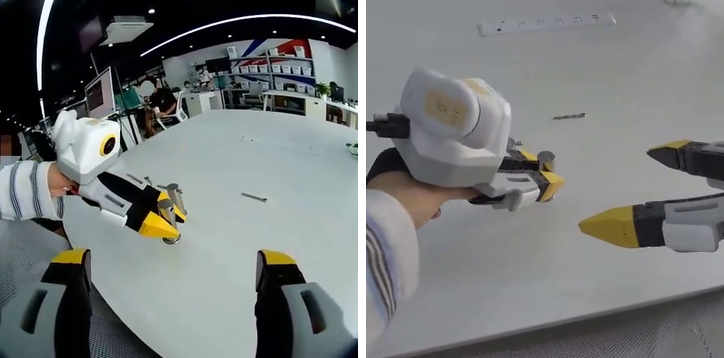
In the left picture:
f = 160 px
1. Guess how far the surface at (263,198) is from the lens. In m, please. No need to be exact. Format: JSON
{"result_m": 0.27}
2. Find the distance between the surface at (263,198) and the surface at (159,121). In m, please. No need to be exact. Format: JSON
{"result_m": 2.19}
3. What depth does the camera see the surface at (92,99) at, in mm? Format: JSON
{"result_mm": 742}
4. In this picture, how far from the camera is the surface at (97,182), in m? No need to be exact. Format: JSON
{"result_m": 0.17}
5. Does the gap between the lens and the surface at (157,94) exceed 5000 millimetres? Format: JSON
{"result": false}
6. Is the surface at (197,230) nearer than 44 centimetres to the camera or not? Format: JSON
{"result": true}
